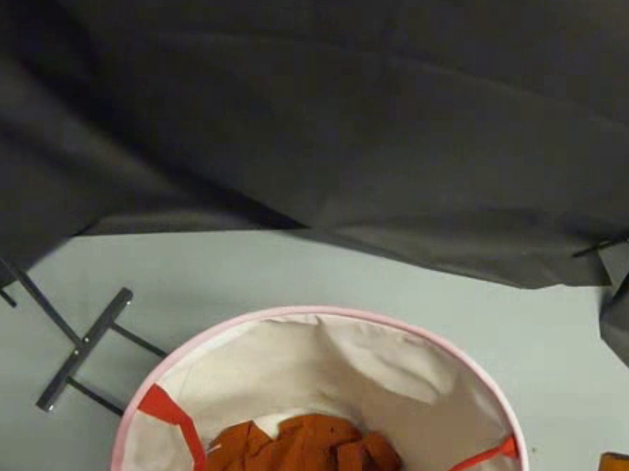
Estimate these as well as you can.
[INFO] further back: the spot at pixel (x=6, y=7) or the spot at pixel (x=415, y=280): the spot at pixel (x=415, y=280)
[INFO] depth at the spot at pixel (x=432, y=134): 0.658 m
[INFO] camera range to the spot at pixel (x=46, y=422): 0.680 m
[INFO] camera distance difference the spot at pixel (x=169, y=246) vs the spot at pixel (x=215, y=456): 0.450 m
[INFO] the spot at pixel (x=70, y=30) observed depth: 0.516 m
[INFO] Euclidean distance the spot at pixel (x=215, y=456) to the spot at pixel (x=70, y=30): 0.685 m
